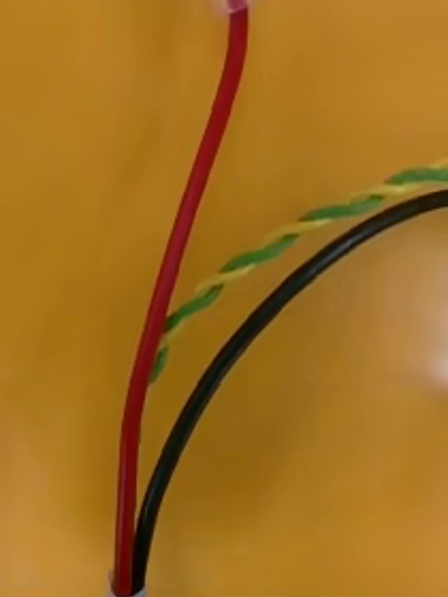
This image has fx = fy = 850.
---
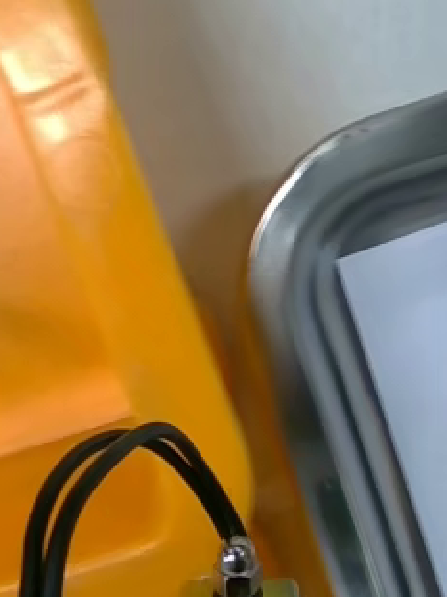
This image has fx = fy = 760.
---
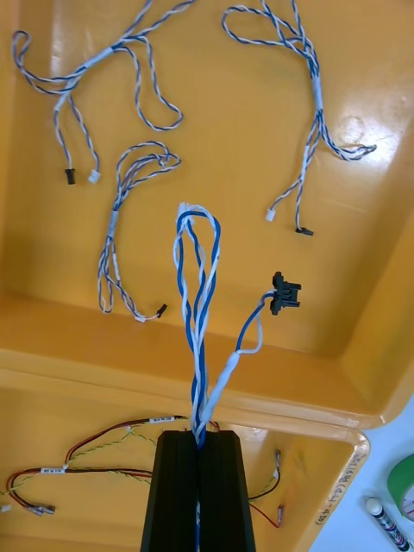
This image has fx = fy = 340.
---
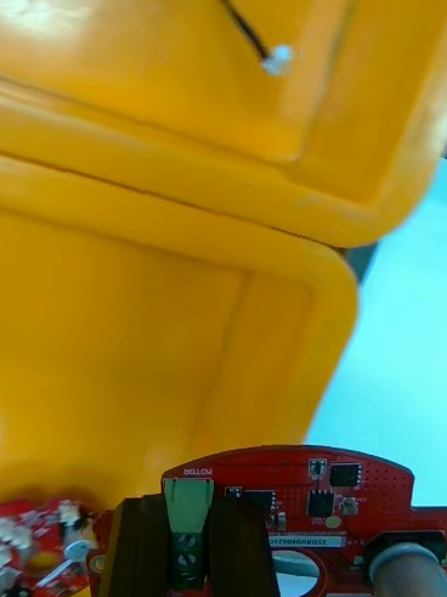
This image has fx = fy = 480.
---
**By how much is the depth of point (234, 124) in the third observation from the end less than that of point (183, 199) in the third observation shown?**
2.5 inches

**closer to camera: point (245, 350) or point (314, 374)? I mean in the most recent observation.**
point (314, 374)

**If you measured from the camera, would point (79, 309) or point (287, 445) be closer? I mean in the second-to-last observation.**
point (79, 309)

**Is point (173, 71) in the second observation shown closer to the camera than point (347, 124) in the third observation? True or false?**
true

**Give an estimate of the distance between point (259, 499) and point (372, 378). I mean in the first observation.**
0.9 inches

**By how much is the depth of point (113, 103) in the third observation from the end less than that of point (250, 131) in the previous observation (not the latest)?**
4.4 inches

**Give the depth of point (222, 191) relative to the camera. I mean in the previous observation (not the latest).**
9.8 inches

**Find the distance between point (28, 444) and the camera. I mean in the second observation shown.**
8.0 inches

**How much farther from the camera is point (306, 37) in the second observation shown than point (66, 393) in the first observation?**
2.9 inches

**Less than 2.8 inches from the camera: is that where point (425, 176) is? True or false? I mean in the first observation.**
false

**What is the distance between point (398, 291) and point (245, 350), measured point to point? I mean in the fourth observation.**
3.5 inches

